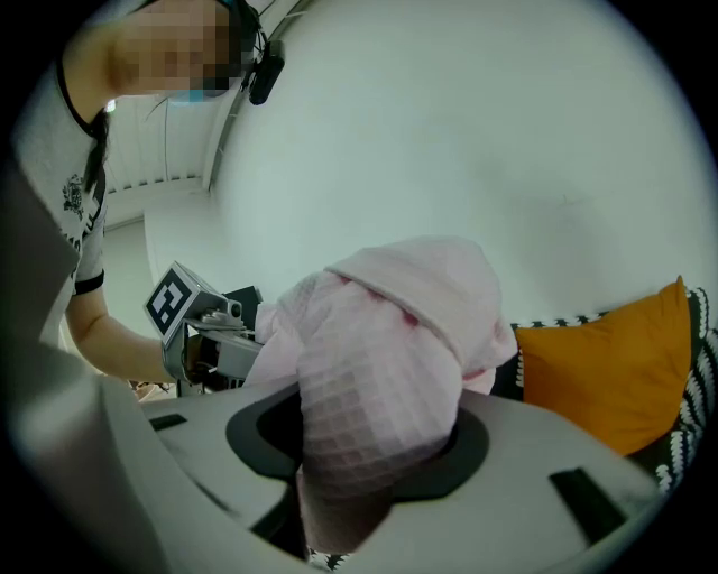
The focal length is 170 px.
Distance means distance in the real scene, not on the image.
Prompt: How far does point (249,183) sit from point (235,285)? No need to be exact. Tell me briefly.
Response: The estimated distance from point (249,183) to point (235,285) is 129 centimetres.

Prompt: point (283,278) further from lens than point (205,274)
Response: No

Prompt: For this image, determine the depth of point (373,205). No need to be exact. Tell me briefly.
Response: Point (373,205) sits 60 centimetres from the camera.

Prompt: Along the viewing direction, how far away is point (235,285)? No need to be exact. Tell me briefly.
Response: Measured from the camera, point (235,285) is 186 centimetres away.

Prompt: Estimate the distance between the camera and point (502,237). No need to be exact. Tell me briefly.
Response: Measured from the camera, point (502,237) is 38 centimetres away.

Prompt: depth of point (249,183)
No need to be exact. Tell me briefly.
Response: The camera's distance to point (249,183) comes out to 116 centimetres.

